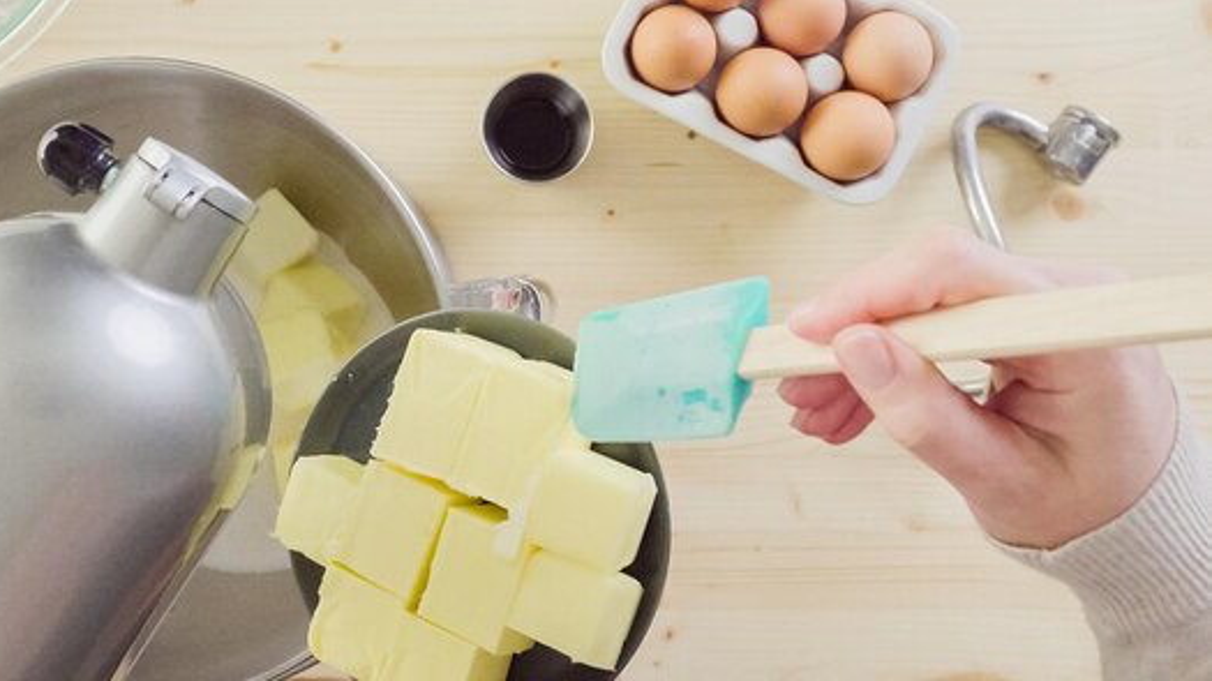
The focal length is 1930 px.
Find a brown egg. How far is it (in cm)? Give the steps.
Location: (848, 137)
Edges: (802, 151), (894, 121)
Apparent size = √((894 - 802)² + (151 - 121)²) = 97 px
Physical size ≈ 4.6 cm
Distance = focal length · physical size / apparent size = 1930 · 4.6 / 97 = 91.5 cm
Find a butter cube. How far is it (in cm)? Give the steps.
Location: (435, 400)
Edges: (402, 465), (469, 335)
Apparent size = √((469 - 402)² + (465 - 335)²) = 146 px
Physical size ≈ 6.2 cm
Distance = focal length · physical size / apparent size = 1930 · 6.2 / 146 = 82.0 cm
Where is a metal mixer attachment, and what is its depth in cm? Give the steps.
Location: (1046, 141)
Edges: (956, 176), (1113, 128)
Apparent size = √((1113 - 956)² + (176 - 128)²) = 164 px
Physical size ≈ 8.0 cm
Distance = focal length · physical size / apparent size = 1930 · 8.0 / 164 = 94.1 cm
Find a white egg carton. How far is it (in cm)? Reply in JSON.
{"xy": [749, 33], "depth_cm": 93.3}
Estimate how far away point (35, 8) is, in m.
0.941
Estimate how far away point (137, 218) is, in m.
0.773
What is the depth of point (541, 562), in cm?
82.1
